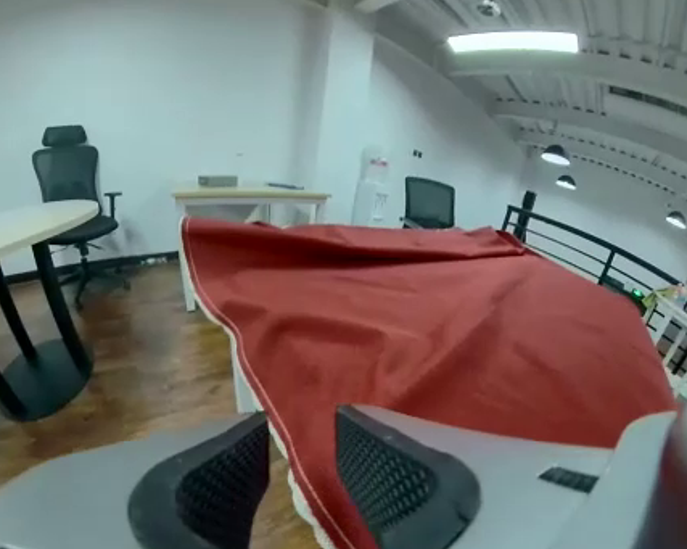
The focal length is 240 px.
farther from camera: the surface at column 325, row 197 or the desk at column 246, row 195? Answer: surface at column 325, row 197
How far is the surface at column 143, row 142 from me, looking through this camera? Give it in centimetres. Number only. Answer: 143
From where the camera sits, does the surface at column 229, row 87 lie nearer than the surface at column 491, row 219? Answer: yes
